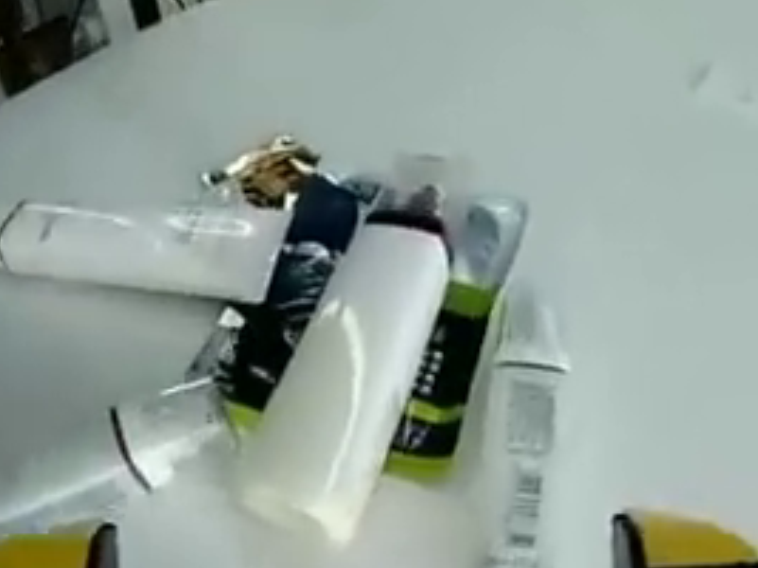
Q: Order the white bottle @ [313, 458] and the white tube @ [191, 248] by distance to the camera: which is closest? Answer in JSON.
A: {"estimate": "white bottle"}
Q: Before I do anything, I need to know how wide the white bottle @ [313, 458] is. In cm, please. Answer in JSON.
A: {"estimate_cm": 4.1}
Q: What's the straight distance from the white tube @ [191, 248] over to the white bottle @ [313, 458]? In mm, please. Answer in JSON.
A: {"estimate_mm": 137}
